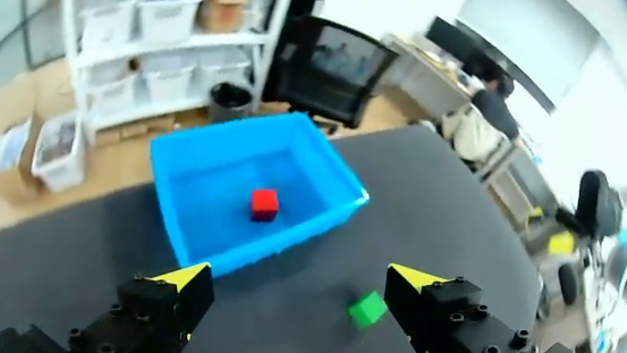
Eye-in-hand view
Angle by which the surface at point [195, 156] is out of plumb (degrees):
4
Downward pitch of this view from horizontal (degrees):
44
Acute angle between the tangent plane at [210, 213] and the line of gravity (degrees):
88
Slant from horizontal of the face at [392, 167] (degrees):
0
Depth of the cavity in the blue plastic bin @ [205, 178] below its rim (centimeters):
7.0
